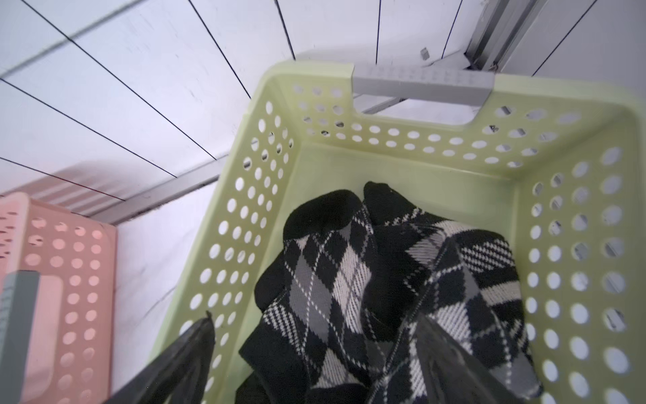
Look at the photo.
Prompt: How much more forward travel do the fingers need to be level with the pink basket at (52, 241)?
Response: 9.4cm

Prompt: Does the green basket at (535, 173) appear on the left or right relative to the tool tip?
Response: right

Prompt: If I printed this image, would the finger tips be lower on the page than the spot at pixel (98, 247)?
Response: yes

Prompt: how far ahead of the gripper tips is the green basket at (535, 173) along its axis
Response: 8.7cm

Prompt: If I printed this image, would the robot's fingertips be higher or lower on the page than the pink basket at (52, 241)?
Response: lower

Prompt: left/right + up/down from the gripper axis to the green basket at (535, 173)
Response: right 15.3cm / up 3.4cm

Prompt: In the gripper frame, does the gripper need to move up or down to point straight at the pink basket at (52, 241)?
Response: down

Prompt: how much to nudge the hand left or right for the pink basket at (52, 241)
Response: left 22.5cm

